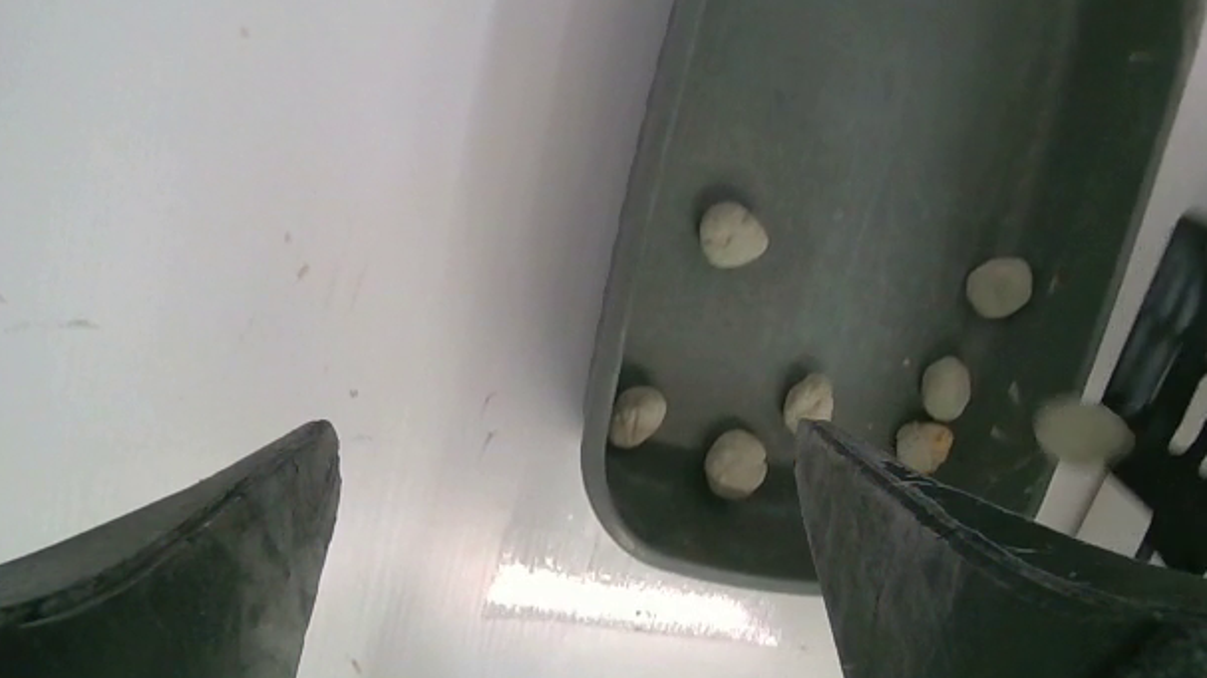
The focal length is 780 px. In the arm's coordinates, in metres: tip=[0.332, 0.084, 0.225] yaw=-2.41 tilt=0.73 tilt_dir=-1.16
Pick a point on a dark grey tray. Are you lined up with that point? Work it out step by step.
Dark grey tray: pixel (925, 62)
Going straight down, the gripper lands at: (444, 300)
Offset right in the image ~ 0.245 m
Offset up in the image ~ 0.112 m
Image right, in the arm's axes = (cos(yaw), sin(yaw)) = (cos(-2.41), sin(-2.41)) = (-0.744, -0.668)
Image up, in the arm's axes = (-sin(yaw), cos(yaw)) = (0.668, -0.744)
Move = offset right * image right + offset up * image up = 0.245 * (-0.744, -0.668) + 0.112 * (0.668, -0.744) = (-0.107, -0.247) m
Target = tip + move = (0.332, 0.084) + (-0.107, -0.247) = (0.225, -0.163) m
Length of the move = sqrt((-0.107)**2 + (-0.247)**2) = 0.269 m
Lined up (within 0.02 m)? 0.269 >= 0.02, so no
